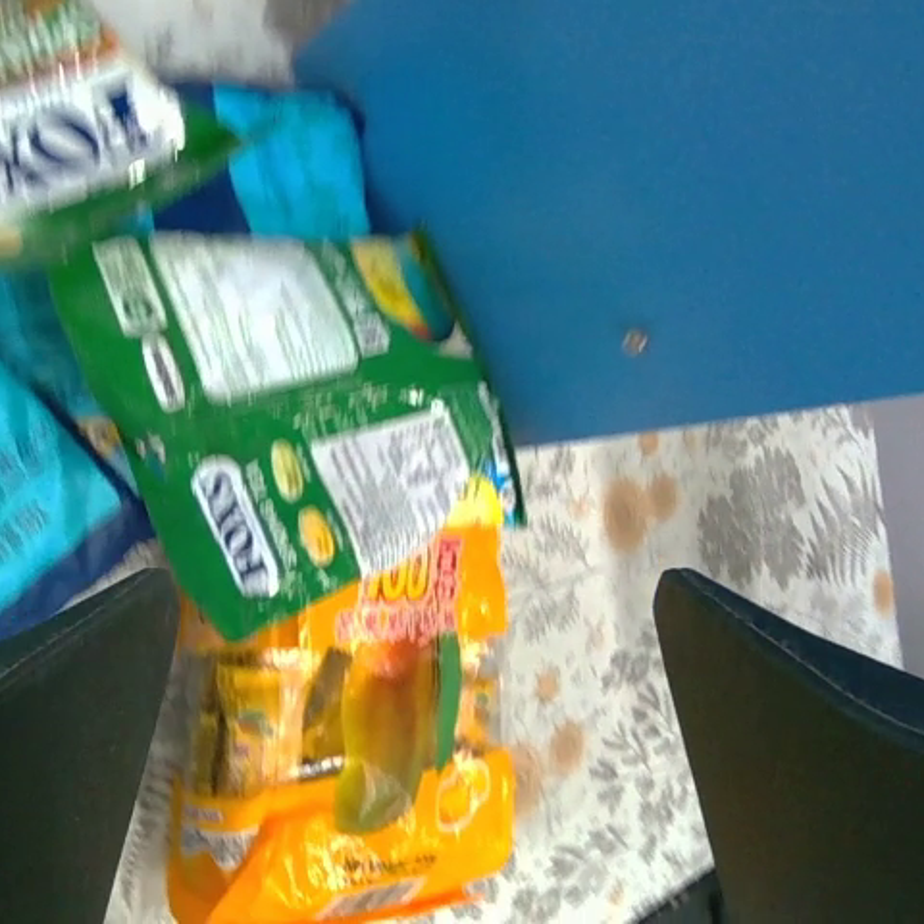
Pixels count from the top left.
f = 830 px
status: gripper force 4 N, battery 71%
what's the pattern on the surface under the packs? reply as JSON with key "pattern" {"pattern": "grey leaves and tan spots on white"}
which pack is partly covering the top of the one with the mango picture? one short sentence The green pack with the barcode is overlapping it.
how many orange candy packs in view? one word One
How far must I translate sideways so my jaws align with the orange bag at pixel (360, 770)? left by 0.9 inches
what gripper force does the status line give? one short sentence The gripper force is 4 N.
